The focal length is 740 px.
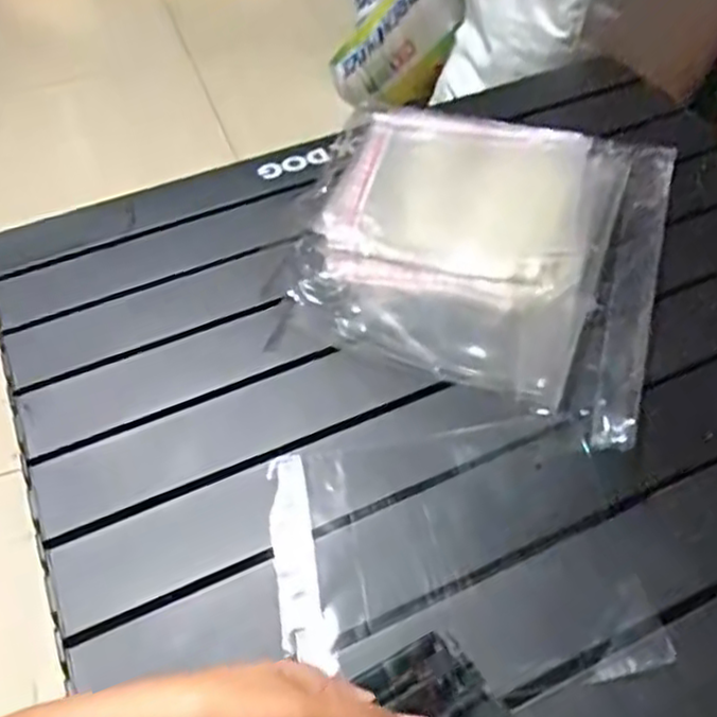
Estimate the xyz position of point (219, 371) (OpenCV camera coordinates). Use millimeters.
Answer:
(-89, 8, 472)

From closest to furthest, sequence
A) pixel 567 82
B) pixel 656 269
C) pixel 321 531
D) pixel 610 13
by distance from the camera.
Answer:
pixel 321 531 < pixel 656 269 < pixel 567 82 < pixel 610 13

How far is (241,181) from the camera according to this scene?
600 mm

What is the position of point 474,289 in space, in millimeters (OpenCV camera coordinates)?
(79, -47, 503)

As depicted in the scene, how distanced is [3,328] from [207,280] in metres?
0.14

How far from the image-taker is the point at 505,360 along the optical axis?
46.0cm

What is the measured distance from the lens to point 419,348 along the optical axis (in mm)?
473

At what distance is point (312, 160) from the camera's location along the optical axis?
621mm

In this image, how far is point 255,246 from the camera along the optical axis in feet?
1.80

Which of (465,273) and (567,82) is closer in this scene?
(465,273)

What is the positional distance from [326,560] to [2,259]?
13.75 inches

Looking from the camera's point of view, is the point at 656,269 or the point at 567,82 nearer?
the point at 656,269

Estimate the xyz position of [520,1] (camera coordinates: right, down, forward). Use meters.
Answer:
(0.169, -0.374, 0.777)

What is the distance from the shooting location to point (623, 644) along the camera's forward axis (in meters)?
0.35

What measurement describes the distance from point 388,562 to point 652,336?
22.6 centimetres

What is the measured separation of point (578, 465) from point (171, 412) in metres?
0.24

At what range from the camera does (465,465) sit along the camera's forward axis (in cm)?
42.2

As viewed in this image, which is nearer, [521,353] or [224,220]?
[521,353]

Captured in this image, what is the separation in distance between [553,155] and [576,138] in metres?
0.03

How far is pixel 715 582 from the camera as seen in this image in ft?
1.21

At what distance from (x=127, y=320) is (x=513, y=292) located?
264 millimetres

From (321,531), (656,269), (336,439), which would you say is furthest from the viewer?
(656,269)

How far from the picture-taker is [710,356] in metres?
0.47
